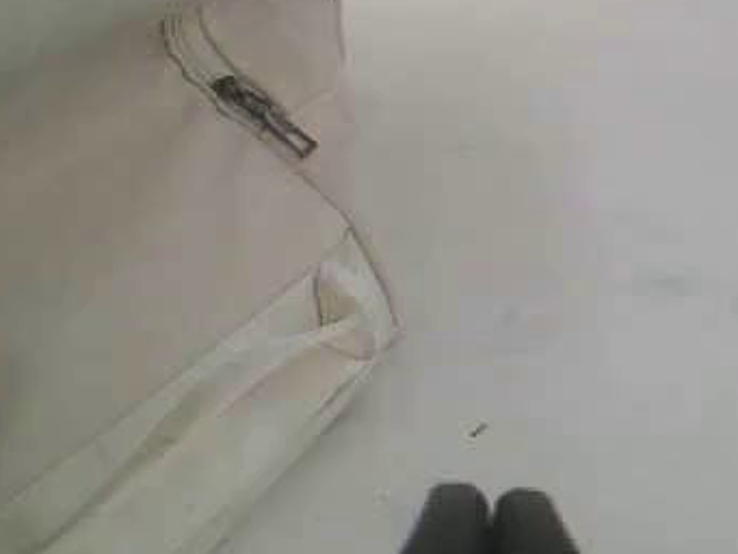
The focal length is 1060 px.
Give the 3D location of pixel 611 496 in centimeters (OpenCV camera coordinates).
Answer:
(7.3, 6.7, 31.8)

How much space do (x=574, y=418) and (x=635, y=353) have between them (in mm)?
40

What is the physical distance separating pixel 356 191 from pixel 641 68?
183mm

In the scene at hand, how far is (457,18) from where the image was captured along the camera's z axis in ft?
2.06

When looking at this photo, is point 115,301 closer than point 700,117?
Yes

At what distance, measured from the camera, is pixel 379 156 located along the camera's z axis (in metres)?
0.50

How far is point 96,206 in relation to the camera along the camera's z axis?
0.950ft

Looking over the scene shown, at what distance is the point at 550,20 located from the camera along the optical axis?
24.20 inches

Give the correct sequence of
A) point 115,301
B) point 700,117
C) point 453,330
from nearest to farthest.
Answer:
point 115,301, point 453,330, point 700,117

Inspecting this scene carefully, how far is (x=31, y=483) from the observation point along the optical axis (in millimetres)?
282

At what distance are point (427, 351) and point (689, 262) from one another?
11.3cm

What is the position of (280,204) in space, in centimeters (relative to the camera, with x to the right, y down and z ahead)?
(-2.7, -2.3, 33.9)

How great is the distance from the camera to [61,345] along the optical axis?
0.928 ft

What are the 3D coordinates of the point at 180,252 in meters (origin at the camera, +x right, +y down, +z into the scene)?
(-0.053, -0.007, 0.310)

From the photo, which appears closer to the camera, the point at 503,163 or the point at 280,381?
the point at 280,381

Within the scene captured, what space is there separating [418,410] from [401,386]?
0.046 ft

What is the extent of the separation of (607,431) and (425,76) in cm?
28.0

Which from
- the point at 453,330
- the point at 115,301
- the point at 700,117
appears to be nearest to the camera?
the point at 115,301

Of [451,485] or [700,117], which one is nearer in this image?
[451,485]

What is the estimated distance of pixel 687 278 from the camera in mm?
402

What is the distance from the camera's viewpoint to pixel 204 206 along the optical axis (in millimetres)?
317

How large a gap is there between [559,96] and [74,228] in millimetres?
314

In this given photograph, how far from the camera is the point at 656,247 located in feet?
1.38
